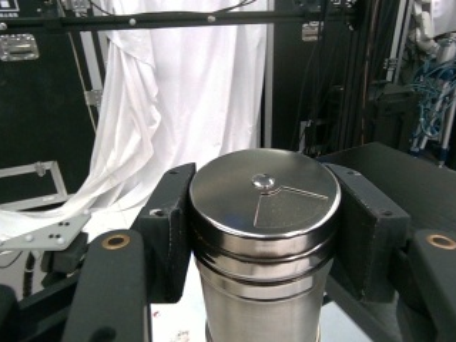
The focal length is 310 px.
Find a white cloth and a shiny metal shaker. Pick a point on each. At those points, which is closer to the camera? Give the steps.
White cloth: at (183, 89), depth ≈ 170.6 cm
Shiny metal shaker: at (265, 193), depth ≈ 8.3 cm
Compare the depths: 8.3 < 170.6
Closer to the camera: shiny metal shaker
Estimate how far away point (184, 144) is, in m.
1.788
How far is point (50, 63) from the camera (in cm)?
148.3
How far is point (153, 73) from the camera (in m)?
1.599
